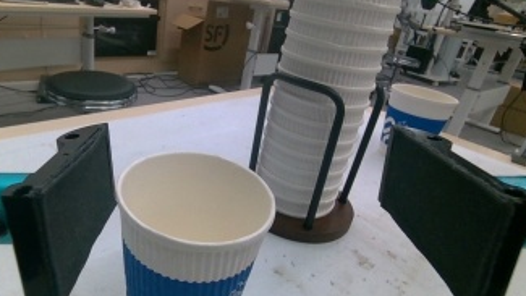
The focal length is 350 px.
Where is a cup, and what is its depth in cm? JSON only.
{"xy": [196, 202], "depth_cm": 20.6}
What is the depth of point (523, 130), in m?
2.87
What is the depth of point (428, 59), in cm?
423.8
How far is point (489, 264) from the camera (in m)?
0.07
